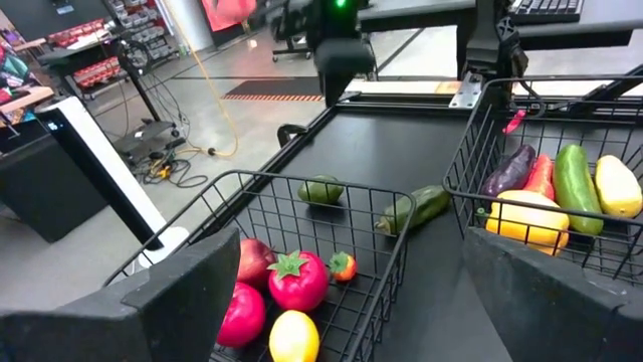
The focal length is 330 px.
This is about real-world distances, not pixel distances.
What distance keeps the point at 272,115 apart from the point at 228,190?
1109mm

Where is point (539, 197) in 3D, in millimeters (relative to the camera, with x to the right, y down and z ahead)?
(240, 15, 360)

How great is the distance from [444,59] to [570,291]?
136.19 inches

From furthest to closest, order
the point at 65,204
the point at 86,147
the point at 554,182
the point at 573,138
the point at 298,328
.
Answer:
the point at 65,204 > the point at 86,147 > the point at 573,138 > the point at 554,182 > the point at 298,328

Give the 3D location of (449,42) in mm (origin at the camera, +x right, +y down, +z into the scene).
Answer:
(1331, -1500, 3437)

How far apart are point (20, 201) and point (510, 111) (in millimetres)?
2842

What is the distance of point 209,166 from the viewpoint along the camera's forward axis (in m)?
2.61

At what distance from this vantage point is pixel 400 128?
0.69m

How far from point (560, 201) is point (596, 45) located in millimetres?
644

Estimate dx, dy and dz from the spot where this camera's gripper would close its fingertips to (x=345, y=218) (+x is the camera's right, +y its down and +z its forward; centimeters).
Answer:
(2.3, 3.6, 40.6)

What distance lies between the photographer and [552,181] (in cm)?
43.3

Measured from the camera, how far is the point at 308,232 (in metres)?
0.51

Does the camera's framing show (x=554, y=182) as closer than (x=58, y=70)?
Yes

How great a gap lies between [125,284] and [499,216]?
0.34 m

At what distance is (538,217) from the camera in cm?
33.6

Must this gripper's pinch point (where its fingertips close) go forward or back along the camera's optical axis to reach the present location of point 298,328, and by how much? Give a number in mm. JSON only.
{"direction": "forward", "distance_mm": 225}

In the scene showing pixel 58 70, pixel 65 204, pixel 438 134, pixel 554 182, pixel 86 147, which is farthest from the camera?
pixel 58 70

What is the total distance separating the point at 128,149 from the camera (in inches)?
119.00

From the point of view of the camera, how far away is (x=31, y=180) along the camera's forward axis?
85.63 inches

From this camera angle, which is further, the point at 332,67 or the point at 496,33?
the point at 496,33

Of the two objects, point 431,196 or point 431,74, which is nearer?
point 431,196

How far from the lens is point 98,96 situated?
15.821 feet

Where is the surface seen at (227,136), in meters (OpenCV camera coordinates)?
(-0.886, -0.436, 2.976)

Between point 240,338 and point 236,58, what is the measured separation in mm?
5403

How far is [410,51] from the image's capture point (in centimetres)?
351.1

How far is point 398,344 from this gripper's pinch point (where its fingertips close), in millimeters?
286

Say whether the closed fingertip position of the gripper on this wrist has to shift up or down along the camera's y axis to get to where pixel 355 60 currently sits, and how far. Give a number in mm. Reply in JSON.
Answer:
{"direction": "up", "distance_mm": 151}
